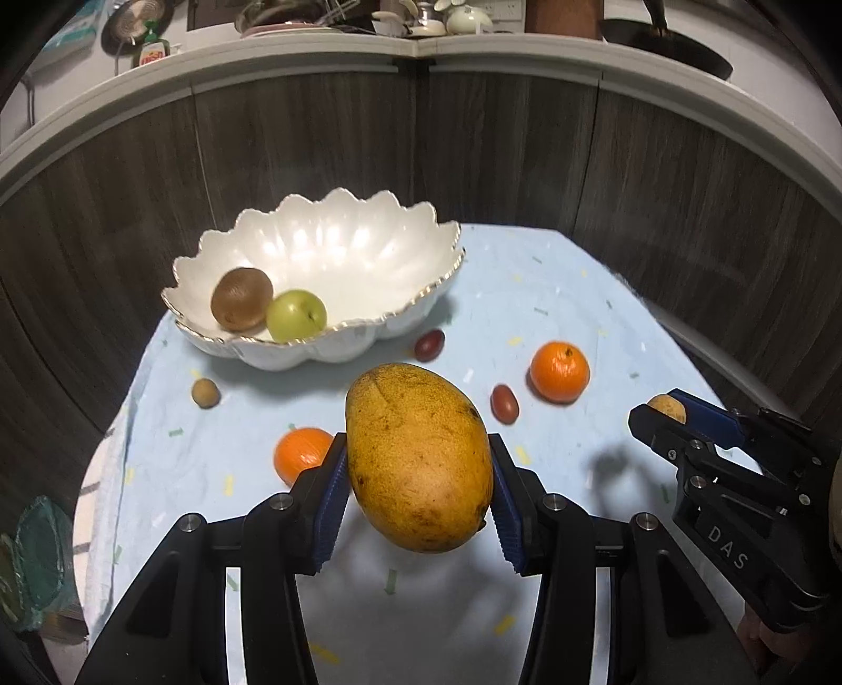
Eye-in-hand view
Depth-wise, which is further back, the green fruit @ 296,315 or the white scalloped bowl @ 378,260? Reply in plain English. That would be the white scalloped bowl.
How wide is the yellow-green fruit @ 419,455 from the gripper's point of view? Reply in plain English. About 0.044 m, judging by the image.
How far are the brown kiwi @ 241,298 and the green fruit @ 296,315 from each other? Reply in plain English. approx 0.062 m
